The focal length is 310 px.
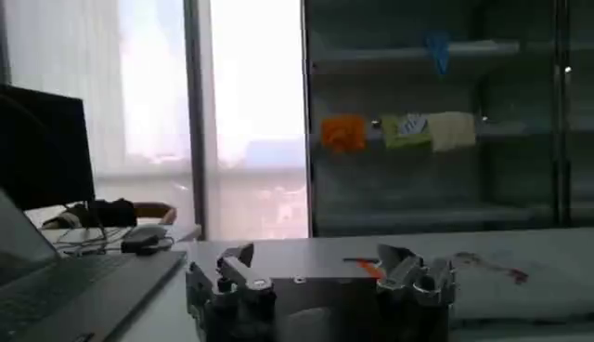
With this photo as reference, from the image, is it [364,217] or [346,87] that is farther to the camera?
[346,87]

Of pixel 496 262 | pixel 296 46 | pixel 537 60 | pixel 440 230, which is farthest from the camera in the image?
pixel 296 46

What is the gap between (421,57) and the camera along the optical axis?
1295 mm

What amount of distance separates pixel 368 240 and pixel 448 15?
1.532 meters

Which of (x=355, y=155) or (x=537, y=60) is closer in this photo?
(x=537, y=60)

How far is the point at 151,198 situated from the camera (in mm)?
1952

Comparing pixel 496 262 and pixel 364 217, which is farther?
pixel 364 217

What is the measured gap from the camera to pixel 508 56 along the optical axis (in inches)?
52.21

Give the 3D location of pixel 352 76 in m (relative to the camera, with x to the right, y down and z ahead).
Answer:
(0.279, -0.504, 1.576)

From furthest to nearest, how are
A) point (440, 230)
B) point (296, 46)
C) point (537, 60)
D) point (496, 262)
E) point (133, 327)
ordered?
point (296, 46) > point (440, 230) > point (537, 60) > point (496, 262) > point (133, 327)

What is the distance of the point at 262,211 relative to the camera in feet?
6.207

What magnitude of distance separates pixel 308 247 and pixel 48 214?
6.519 ft

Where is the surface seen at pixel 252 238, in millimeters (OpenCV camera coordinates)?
(-280, 394, 1903)

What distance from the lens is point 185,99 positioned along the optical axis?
1916 millimetres

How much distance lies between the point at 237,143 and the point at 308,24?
2.604ft

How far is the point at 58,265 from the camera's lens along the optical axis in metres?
0.571

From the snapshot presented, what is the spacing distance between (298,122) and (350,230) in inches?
27.58

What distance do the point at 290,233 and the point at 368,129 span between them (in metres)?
0.871

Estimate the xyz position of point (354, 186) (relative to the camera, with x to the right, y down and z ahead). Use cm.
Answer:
(30.1, 6.2, 165.2)

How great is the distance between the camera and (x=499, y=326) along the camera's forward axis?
333 mm

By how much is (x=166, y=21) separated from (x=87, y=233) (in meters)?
1.527

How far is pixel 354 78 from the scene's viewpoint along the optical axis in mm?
1595

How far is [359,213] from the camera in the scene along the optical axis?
1334 mm
